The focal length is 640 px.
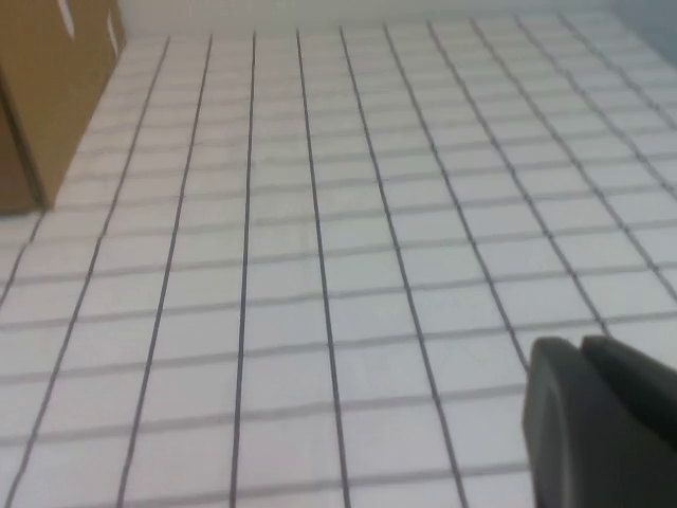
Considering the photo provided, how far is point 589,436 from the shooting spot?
0.081m

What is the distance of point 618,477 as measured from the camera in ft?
0.234

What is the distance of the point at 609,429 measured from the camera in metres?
0.082

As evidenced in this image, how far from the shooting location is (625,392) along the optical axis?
0.093 metres

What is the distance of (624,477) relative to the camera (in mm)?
71

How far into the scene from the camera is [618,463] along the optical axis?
0.074 metres

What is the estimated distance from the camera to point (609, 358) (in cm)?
10.3
